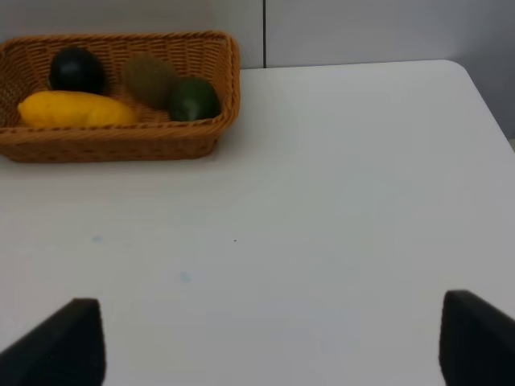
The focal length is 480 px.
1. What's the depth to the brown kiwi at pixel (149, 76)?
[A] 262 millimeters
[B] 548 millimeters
[B]
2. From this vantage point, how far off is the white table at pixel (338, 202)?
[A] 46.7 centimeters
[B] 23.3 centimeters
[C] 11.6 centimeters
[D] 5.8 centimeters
[A]
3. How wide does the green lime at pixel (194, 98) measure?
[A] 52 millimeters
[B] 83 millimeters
[A]
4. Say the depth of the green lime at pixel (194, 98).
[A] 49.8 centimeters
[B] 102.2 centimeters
[A]
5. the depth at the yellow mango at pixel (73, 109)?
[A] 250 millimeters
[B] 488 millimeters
[B]
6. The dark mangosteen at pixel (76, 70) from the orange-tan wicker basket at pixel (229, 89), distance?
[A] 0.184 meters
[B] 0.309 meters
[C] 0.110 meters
[A]
